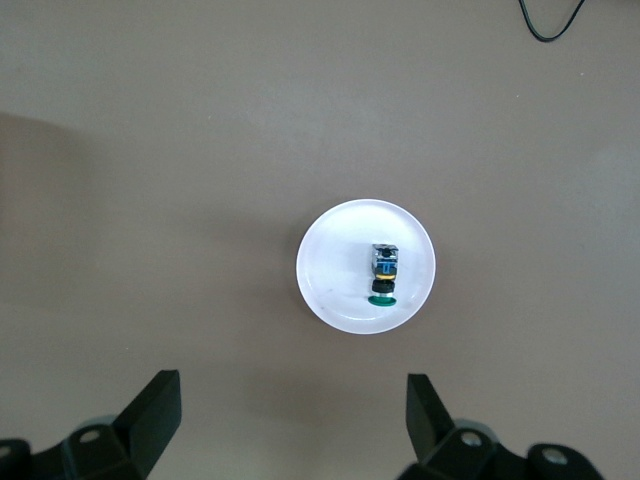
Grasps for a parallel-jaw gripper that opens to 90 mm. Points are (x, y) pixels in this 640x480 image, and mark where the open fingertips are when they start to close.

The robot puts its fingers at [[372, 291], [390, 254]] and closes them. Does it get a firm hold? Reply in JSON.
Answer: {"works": false, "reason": "too_narrow"}

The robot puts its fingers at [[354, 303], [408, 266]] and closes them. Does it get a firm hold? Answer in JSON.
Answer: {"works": true}

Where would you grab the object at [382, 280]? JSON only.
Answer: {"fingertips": [[363, 272], [400, 273]]}

